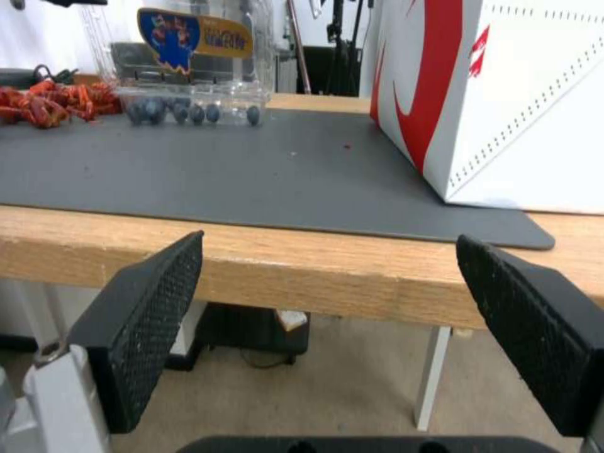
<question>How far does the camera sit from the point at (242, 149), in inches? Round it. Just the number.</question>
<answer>12</answer>
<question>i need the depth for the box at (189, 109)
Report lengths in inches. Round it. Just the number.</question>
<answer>16</answer>
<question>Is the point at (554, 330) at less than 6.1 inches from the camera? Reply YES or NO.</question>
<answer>YES</answer>
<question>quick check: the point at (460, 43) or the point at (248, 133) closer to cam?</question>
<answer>point at (460, 43)</answer>
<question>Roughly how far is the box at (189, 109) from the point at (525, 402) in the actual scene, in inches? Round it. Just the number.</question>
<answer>51</answer>
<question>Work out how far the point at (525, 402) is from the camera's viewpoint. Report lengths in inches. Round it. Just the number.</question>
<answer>42</answer>
